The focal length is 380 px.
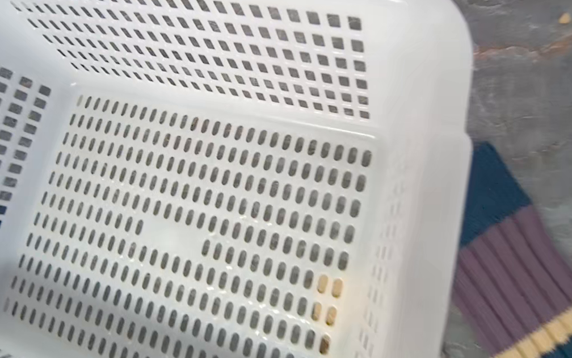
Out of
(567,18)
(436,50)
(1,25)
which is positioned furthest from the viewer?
(1,25)

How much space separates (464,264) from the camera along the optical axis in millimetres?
217

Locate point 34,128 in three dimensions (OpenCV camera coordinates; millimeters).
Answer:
(-196, -38, 318)

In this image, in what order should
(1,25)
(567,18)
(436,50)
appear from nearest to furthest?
(436,50) → (567,18) → (1,25)

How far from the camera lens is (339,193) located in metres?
0.244

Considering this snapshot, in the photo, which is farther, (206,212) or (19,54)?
(19,54)

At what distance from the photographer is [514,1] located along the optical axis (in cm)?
24.2

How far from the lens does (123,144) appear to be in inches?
12.01

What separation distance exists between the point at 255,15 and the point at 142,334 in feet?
0.687

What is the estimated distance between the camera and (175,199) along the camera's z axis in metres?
0.281

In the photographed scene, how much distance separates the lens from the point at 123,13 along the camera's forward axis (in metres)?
0.233

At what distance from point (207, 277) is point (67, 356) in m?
0.116

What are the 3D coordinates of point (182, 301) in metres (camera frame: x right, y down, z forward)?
(-0.068, 0.076, 0.264)

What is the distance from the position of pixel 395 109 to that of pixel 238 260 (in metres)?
0.135

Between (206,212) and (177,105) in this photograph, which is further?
(177,105)

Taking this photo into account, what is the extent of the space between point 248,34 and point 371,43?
2.69 inches

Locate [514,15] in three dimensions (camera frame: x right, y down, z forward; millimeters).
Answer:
(153, -101, 240)

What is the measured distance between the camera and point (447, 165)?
13.6 centimetres

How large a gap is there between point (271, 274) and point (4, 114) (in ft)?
0.747

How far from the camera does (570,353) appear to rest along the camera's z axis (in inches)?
7.56

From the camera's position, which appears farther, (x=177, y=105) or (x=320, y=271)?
(x=177, y=105)

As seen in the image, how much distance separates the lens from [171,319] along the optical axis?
0.267m

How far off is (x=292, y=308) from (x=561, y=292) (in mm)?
153
